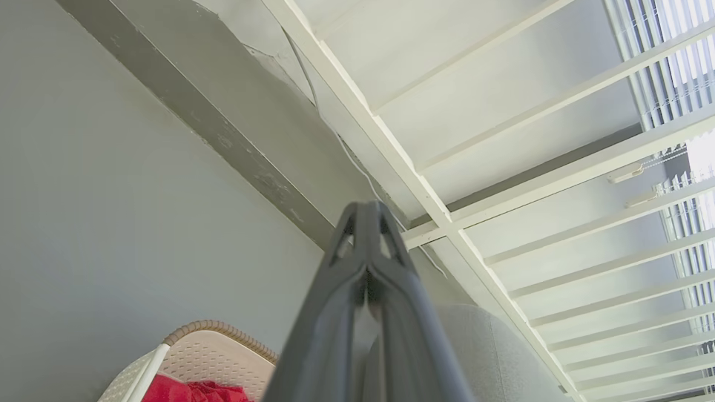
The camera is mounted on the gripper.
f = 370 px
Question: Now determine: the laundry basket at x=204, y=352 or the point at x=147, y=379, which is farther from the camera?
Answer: laundry basket at x=204, y=352

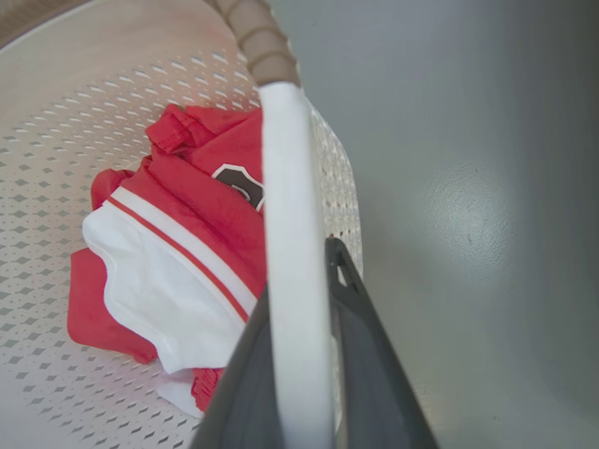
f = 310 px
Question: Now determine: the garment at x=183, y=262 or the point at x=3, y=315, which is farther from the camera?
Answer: point at x=3, y=315

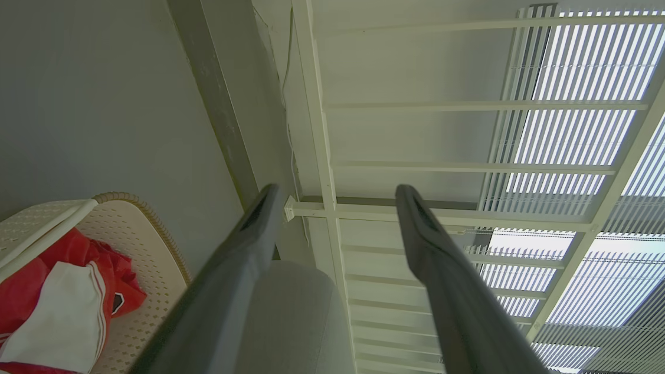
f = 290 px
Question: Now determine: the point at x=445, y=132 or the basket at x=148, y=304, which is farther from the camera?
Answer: point at x=445, y=132

